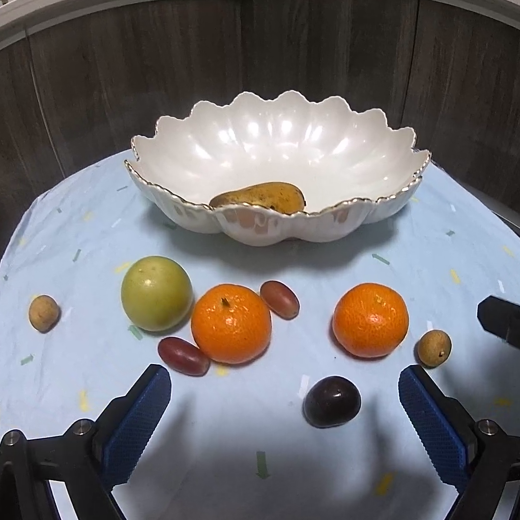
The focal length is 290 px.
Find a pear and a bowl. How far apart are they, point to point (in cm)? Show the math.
Pear: pixel (262, 197), depth ≈ 19.4 cm
Bowl: pixel (283, 136), depth ≈ 33.4 cm
Gap in the image plane ≈ 13.0 cm
Depth gap = 33.4 - 19.4 = 14.0 cm
Total distance = √(gap in the image plane² + depth gap²) = √(13.0² + 14.0²) = 19.1 cm
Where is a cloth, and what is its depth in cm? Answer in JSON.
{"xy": [240, 473], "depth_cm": 12.3}
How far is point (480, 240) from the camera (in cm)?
23.8
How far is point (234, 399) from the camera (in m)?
0.15
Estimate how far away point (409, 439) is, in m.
0.13
